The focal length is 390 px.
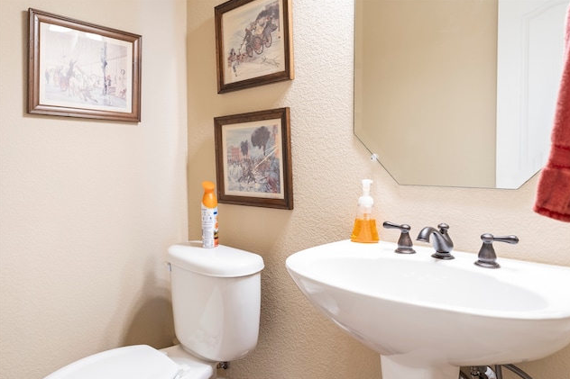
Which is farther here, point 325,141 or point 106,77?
point 106,77

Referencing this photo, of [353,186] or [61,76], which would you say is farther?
[61,76]

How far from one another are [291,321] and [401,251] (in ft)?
1.90

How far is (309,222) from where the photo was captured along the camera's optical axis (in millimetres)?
1351

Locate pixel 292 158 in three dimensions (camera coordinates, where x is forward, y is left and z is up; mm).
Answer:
(1394, -27, 109)

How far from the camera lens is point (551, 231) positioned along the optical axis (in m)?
0.88

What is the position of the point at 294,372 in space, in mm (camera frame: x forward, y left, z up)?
(1406, -34, -655)

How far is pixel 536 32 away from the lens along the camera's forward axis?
2.96 ft

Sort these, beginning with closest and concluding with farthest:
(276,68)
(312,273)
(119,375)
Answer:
(312,273), (119,375), (276,68)

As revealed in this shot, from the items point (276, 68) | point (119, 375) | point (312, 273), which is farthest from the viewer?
point (276, 68)

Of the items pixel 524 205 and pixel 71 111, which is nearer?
pixel 524 205

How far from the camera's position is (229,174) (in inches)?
63.5

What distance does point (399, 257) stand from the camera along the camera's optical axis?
3.22 ft

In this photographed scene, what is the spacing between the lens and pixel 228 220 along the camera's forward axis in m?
1.66

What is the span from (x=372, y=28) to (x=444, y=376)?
941mm

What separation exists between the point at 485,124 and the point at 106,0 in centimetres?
146

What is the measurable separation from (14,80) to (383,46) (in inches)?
48.7

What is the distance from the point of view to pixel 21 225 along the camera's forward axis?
1.37m

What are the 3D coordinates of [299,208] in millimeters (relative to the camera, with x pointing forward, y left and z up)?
(1380, -52, -66)

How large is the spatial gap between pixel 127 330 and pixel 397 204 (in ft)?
4.11

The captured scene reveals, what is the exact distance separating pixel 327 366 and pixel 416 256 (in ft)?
1.85

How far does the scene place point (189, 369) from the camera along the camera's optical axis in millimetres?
1314

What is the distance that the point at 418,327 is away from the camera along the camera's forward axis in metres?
0.64
